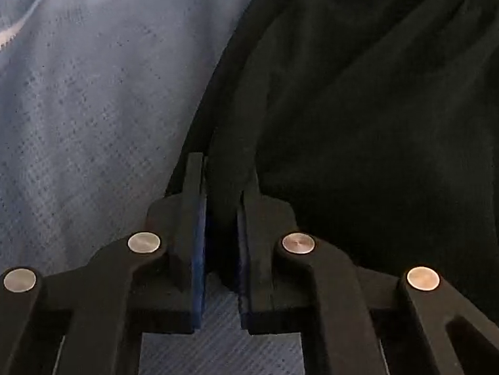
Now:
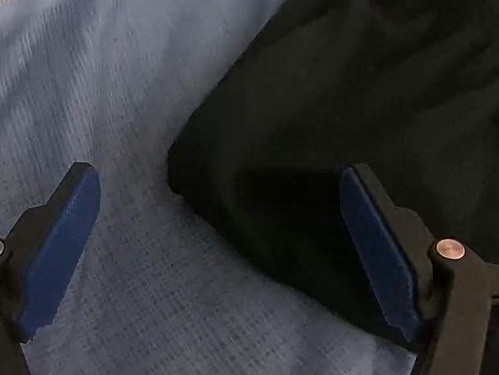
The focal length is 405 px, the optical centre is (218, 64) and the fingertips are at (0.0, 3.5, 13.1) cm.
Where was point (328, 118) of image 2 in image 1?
[309, 127]
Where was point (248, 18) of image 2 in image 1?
[199, 46]
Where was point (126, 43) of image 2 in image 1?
[74, 103]
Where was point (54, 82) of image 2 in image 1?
[5, 163]
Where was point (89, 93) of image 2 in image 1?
[45, 168]
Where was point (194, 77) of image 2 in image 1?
[157, 122]
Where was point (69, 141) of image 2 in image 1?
[35, 225]
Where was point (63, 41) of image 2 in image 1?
[4, 116]
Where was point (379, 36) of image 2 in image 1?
[341, 28]
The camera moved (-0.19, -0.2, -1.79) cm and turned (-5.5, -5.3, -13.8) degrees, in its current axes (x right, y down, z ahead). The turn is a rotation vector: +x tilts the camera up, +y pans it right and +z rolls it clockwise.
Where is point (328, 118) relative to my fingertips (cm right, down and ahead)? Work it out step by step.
Same point in image 1: (309, 127)
Lens distortion: too large to triangulate
Estimated depth ≈ 13.8 cm
Right of the camera ≈ 3.9 cm
Down from the camera ≈ 1.9 cm
Offset = (right, down, depth) − fingertips = (3.9, 1.9, 13.8) − (0.0, 3.5, 13.1) = (3.9, -1.6, 0.7) cm
If I closed now, would that point be between the fingertips? maybe
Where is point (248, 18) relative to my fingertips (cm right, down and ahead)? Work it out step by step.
Same point in image 1: (199, 46)
Lens distortion: small
With the camera's turn undone = (199, 46) rotated by (5.5, 5.3, 13.8) degrees = (246, 8)
Shift in y = 8 − 18 = -10 px
Pixels from centre = 8 − 64 = -56 px
Depth = (focal length × move down − pixels from centre × move ahead) ÷ shift = (405 × (-0.2) − (-56) × (-1.79)) ÷ (-10) = (-81 − 100.24) ÷ (-10) = -181.24 ÷ (-10) = 18.1 cm
Right of the camera = (x − centre x) × depth ÷ focal length = (248 − 218) × 18.1 ÷ 405 = 1.3 cm
Down from the camera = (y − centre y) × depth ÷ focal length = (18 − 64) × 18.1 ÷ 405 = -2.1 cm
Offset = (right, down, depth) − fingertips = (1.3, -2.1, 18.1) − (0.0, 3.5, 13.1) = (1.3, -5.6, 5.0) cm
If I closed now, would that point be between the fingertips? no
